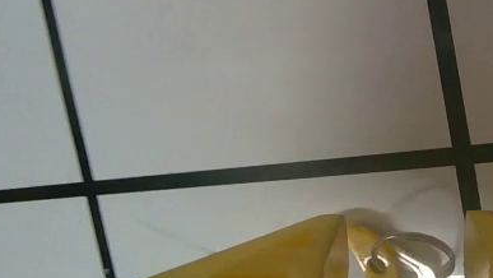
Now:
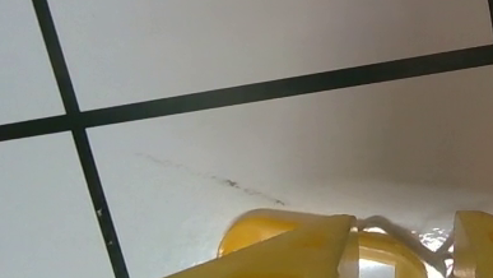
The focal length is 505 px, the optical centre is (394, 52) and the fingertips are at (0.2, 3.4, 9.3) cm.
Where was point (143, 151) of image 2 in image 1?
[146, 220]
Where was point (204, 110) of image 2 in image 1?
[201, 187]
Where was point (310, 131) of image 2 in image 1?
[291, 214]
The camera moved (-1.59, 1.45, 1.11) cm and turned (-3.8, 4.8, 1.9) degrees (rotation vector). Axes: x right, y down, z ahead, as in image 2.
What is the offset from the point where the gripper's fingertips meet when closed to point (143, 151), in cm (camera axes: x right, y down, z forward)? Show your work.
In image 1: (146, 220)
Lens distortion: small
Without the rotation = (146, 220) rotated by (3.8, -4.8, -1.9) degrees = (102, 199)
Parallax in y = 199 - 151 = 48 px
Pixels from centre = 199 - 52 = 147 px
Depth = (focal length * move down - pixels from centre * move ahead) / parallax = (505 * 1.45 - 147 * 1.11) / 48 = (732.25 - 163.17) / 48 = 569.08 / 48 = 11.9 cm
Right of the camera = (x - centre x) * depth / focal length = (143 - 394) * 11.9 / 505 = -5.9 cm
Down from the camera = (y - centre y) * depth / focal length = (151 - 52) * 11.9 / 505 = 2.3 cm
Offset = (right, down, depth) - fingertips = (-5.9, 2.3, 11.9) - (0.2, 3.4, 9.3) = (-6.1, -1.1, 2.6) cm
Between the fingers? no
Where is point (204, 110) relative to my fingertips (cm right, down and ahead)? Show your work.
In image 1: (201, 187)
Lens distortion: small
Without the rotation = (201, 187) rotated by (3.8, -4.8, -1.9) degrees = (159, 163)
Parallax in y = 163 - 110 = 53 px
Pixels from centre = 163 - 52 = 111 px
Depth = (focal length * move down - pixels from centre * move ahead) / parallax = (505 * 1.45 - 111 * 1.11) / 53 = (732.25 - 123.21) / 53 = 609.04 / 53 = 11.5 cm
Right of the camera = (x - centre x) * depth / focal length = (204 - 394) * 11.5 / 505 = -4.3 cm
Down from the camera = (y - centre y) * depth / focal length = (110 - 52) * 11.5 / 505 = 1.3 cm
Offset = (right, down, depth) - fingertips = (-4.3, 1.3, 11.5) - (0.2, 3.4, 9.3) = (-4.5, -2.1, 2.2) cm
Between the fingers? no
